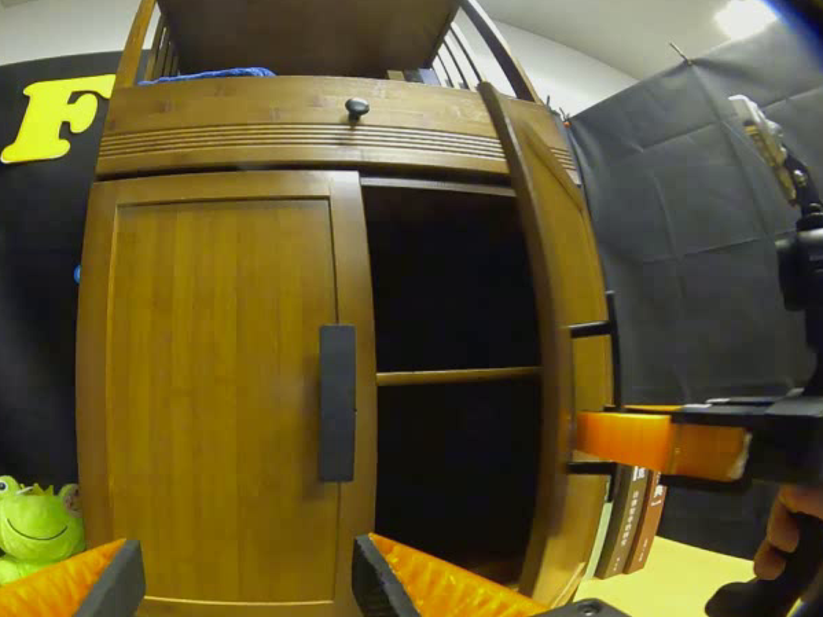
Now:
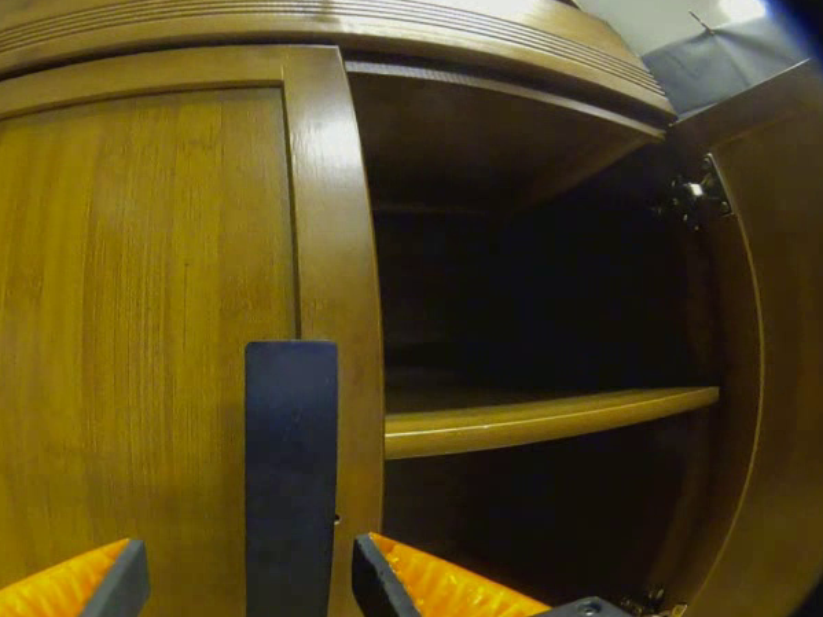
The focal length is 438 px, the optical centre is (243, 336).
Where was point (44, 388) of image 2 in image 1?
[212, 350]
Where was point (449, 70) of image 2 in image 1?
[427, 179]
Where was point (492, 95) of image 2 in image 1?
[445, 192]
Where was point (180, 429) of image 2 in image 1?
[283, 368]
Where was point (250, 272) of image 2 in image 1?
[316, 295]
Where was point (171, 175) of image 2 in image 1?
[276, 246]
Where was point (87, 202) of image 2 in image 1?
[234, 258]
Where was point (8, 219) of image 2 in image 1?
[189, 263]
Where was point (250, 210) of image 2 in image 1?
[315, 266]
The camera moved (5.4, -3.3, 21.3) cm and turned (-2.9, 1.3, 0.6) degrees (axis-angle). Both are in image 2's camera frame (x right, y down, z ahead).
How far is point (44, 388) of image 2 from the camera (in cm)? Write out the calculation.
Same point in image 1: (212, 350)
Lens distortion: too large to triangulate
Estimated depth: about 18.8 cm
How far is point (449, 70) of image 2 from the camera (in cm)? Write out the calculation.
Same point in image 1: (427, 179)
Lens distortion: too large to triangulate
Estimated depth: about 19.3 cm
